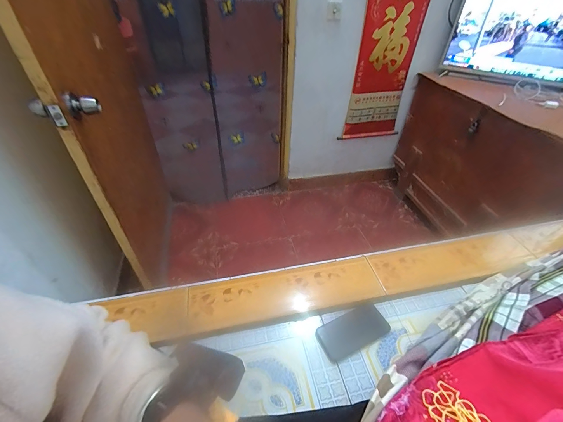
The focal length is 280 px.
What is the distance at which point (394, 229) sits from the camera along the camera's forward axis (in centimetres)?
208.4

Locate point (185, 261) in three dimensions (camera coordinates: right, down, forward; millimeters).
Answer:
(-610, 321, 1761)

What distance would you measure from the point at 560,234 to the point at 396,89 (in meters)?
1.487

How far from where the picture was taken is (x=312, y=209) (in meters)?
2.259

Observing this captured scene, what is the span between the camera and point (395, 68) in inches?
76.49

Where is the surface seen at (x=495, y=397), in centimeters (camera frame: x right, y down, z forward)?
(36.1, 31.5, 46.5)

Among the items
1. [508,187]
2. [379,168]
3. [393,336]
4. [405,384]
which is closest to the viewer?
[405,384]

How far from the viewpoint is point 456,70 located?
1.968 m

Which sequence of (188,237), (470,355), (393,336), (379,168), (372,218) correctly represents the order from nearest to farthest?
(470,355), (393,336), (188,237), (372,218), (379,168)

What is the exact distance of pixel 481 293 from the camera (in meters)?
0.729

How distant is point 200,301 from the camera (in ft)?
2.299

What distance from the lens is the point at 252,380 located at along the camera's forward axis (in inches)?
22.49

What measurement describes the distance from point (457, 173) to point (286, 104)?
1254 mm

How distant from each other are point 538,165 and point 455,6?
1.216 m

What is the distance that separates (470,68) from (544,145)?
3.006 feet

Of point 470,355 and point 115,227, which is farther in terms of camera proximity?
point 115,227

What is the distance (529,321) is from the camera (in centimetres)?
65.1

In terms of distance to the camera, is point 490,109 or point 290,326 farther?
point 490,109

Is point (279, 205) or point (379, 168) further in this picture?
point (379, 168)

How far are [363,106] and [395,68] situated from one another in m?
0.316

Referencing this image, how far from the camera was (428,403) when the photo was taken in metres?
0.448

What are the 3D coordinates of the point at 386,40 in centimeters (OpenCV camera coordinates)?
(69.1, -112.1, 180.9)

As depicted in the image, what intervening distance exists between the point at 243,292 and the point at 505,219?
1.520 metres
